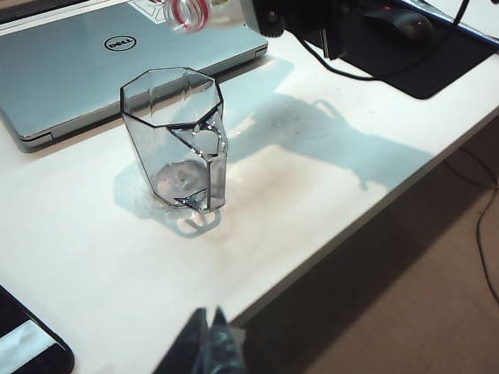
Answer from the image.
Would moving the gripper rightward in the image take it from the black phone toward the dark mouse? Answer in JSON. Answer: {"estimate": "yes"}
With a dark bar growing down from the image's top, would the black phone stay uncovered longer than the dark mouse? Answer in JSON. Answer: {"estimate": "yes"}
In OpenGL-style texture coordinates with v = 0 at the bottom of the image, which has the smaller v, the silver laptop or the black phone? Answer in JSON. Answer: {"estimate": "the black phone"}
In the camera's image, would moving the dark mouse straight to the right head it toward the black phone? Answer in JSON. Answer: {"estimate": "no"}
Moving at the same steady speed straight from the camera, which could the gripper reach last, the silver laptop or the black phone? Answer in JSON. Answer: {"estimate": "the silver laptop"}
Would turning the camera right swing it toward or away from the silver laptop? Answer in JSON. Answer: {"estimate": "away from"}
